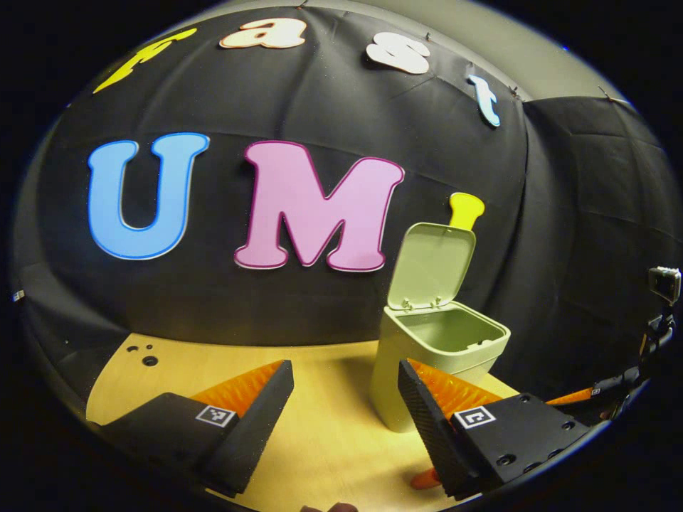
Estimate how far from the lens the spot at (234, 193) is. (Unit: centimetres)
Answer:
39.6 cm
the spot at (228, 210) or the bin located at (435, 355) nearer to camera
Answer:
the bin located at (435, 355)
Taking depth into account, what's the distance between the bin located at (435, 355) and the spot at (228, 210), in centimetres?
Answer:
45.6 cm
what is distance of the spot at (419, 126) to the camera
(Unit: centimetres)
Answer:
49.3 cm
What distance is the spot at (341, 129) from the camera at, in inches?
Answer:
16.9 in
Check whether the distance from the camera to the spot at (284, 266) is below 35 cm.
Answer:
no
